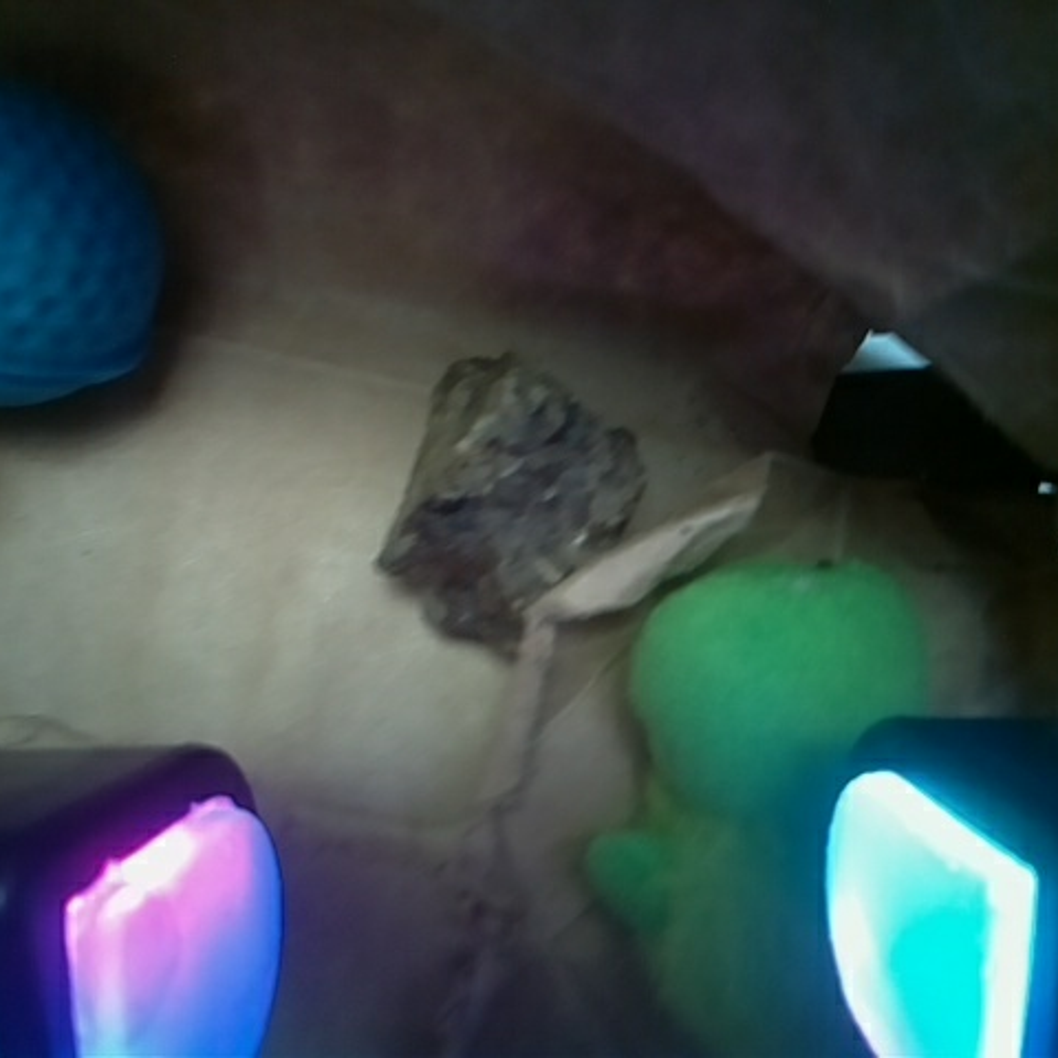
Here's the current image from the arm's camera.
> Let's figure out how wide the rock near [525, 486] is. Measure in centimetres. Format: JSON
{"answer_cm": 2.5}
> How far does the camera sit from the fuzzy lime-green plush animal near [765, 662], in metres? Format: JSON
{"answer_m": 0.078}
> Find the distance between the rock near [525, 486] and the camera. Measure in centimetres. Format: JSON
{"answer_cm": 8.8}
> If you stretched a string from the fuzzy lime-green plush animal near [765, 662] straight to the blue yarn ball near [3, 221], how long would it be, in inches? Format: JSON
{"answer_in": 3.9}
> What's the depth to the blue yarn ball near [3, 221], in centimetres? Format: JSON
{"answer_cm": 7.7}
